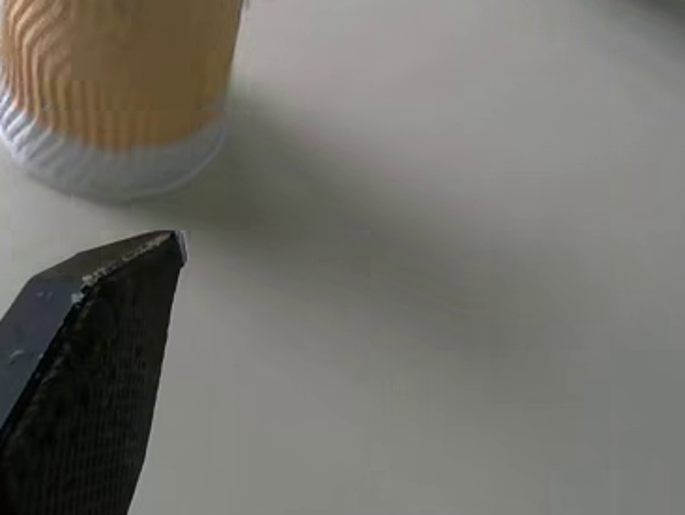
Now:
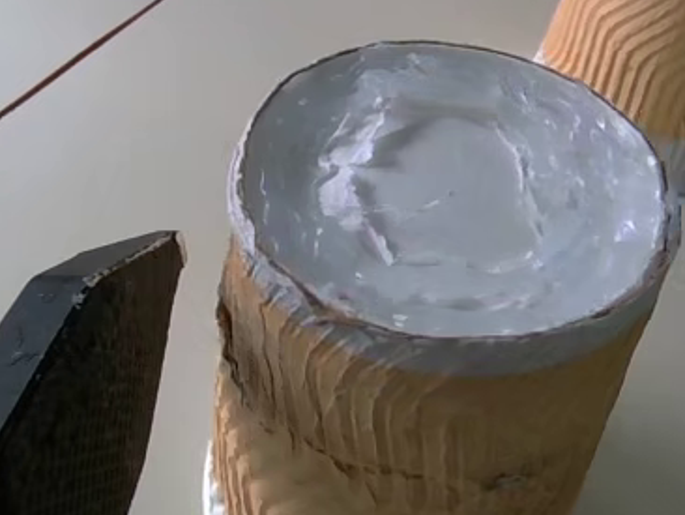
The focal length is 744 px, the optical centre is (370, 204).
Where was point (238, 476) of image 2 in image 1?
[27, 25]
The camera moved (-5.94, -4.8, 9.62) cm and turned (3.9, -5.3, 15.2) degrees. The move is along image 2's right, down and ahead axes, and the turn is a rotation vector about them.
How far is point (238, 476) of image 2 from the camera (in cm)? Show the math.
Match in image 1: (27, 25)
Lens distortion: small
With the camera's turn undone = (27, 25) rotated by (-3.9, 5.3, -15.2) degrees = (83, 165)
Disparity in y = 165 - 476 = -311 px
Pixels from centre = 165 - 204 = -39 px
Depth = (focal length * move down - pixels from centre * move ahead) / disparity = (744 * (-4.8) - (-39) * 9.62) / (-311) = (-3571.2 - (-375.18)) / (-311) = -3196.02 / (-311) = 10.3 cm
